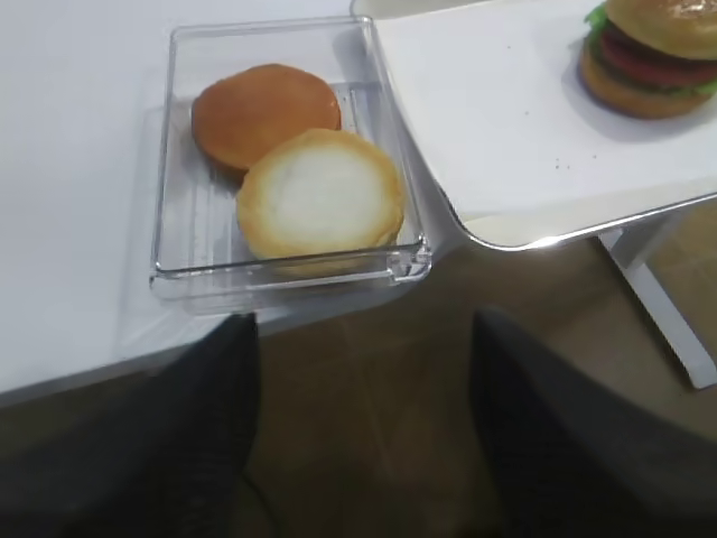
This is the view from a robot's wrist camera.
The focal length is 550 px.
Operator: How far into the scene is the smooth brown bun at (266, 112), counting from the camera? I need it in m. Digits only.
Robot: 0.35
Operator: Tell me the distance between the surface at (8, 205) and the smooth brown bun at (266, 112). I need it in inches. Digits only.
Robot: 7
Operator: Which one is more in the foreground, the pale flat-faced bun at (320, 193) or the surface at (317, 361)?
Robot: pale flat-faced bun at (320, 193)
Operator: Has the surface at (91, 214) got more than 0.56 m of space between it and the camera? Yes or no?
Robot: No
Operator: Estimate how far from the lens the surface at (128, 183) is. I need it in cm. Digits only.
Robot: 35
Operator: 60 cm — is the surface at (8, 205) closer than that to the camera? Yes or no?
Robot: Yes
